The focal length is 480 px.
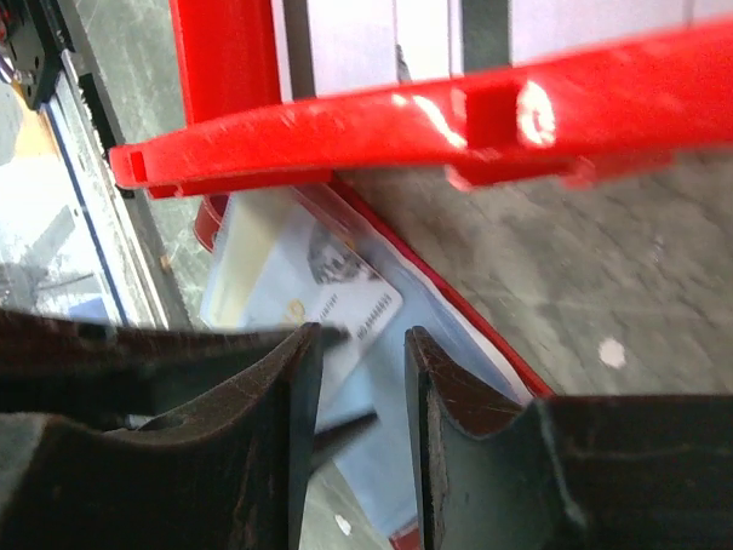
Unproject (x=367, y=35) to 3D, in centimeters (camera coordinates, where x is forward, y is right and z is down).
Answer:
(13.6, 0.0, -6.9)

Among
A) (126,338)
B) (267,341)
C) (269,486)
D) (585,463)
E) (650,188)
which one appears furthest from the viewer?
(267,341)

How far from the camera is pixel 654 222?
111 millimetres

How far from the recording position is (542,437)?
0.133 ft

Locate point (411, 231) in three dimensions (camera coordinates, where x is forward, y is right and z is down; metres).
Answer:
(0.160, 0.015, -0.014)

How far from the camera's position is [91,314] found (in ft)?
1.33

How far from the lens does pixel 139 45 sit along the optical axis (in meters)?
0.26

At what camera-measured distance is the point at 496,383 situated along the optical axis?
0.15m

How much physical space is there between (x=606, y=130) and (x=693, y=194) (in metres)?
0.08

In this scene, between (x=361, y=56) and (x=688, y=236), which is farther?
(x=361, y=56)

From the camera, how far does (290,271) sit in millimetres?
188

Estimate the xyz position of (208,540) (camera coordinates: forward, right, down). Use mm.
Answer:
(64, -21, 36)

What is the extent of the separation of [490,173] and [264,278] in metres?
0.15

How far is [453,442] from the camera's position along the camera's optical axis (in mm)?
69

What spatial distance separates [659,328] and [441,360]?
2.21 inches

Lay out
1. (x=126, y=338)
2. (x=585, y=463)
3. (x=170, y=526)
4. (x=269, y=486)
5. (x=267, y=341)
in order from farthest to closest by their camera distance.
(x=267, y=341) > (x=126, y=338) > (x=269, y=486) > (x=170, y=526) > (x=585, y=463)

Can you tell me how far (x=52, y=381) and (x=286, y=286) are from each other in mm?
87

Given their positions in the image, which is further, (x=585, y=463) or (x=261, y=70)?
(x=261, y=70)

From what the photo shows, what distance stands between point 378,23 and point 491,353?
10.2 cm

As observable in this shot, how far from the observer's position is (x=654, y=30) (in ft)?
0.31

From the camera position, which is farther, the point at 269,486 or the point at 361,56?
the point at 361,56

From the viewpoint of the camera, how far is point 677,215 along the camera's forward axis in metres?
0.11

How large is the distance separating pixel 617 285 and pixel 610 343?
1.6cm
